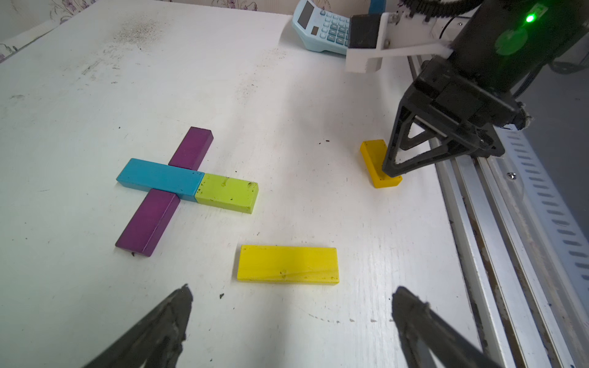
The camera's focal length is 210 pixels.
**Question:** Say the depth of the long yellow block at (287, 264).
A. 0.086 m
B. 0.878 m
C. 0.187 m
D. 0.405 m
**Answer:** C

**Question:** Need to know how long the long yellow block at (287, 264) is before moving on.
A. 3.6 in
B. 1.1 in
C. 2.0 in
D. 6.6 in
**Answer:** A

